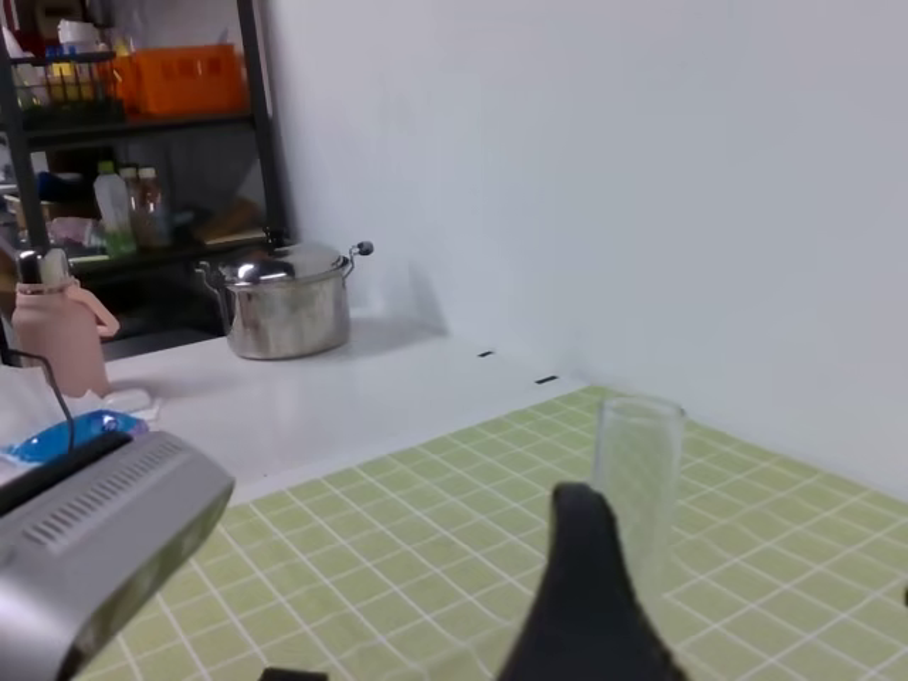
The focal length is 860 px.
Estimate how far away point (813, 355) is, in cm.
82.5
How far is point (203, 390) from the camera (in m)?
1.238
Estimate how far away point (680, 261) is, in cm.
94.5
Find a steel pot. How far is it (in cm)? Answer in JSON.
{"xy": [281, 298], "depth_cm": 135.0}
